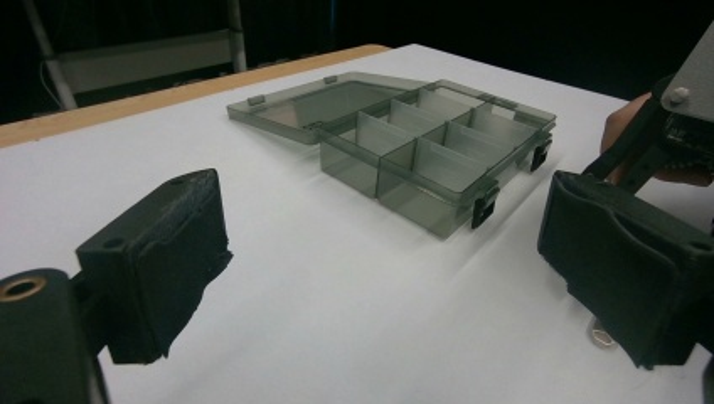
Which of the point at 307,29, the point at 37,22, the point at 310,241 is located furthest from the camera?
the point at 307,29

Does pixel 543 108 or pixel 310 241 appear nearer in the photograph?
pixel 310 241

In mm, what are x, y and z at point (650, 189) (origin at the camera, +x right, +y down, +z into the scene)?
(272, -12, 336)

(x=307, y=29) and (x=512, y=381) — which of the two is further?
(x=307, y=29)

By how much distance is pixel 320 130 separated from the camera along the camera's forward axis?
294mm

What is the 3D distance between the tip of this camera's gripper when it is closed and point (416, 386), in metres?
0.12

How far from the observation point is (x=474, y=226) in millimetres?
264

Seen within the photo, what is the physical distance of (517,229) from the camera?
275mm

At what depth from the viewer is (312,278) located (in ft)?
0.73

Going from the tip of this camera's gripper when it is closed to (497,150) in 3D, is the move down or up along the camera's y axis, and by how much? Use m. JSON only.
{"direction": "up", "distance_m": 0.038}

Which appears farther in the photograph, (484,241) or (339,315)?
(484,241)

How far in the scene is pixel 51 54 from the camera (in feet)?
4.18

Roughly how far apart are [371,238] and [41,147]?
0.31 m

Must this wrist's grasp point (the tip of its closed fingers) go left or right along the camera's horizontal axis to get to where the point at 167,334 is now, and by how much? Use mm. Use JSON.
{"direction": "left", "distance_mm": 41}

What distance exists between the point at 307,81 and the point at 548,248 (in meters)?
0.46

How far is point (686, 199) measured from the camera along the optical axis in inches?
12.78

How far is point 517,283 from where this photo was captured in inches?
9.08

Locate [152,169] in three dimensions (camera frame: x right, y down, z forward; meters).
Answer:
(-0.172, -0.028, 0.305)

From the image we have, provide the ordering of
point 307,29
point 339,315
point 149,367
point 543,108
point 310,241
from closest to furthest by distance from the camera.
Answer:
point 149,367 < point 339,315 < point 310,241 < point 543,108 < point 307,29

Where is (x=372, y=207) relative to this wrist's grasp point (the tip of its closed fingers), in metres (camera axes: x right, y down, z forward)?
(0.007, 0.009, 0.177)

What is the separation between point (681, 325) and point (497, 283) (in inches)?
6.75

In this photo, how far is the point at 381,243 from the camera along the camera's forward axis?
253 millimetres

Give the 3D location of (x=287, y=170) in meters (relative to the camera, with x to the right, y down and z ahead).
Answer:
(-0.061, -0.027, 0.319)

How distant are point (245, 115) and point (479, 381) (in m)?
0.32

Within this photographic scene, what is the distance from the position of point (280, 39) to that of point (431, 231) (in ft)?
6.87

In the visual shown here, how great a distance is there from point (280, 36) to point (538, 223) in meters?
2.09

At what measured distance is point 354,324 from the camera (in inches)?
7.81
